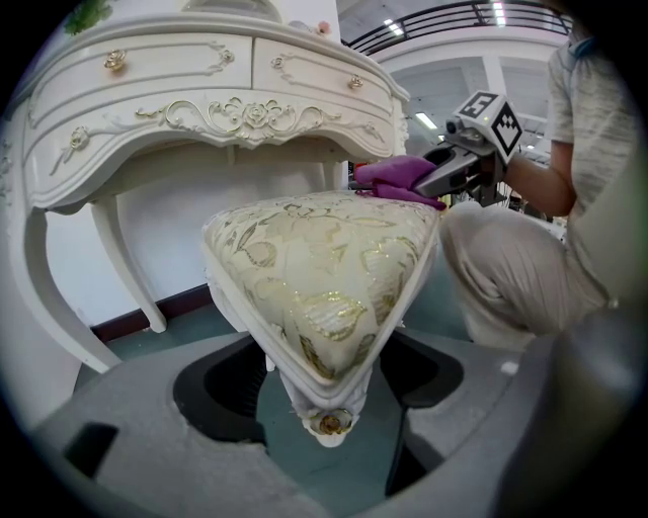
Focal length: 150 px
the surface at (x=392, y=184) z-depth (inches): 7
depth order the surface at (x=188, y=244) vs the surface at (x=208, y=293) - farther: surface at (x=208, y=293)
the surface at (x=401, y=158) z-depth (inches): 7
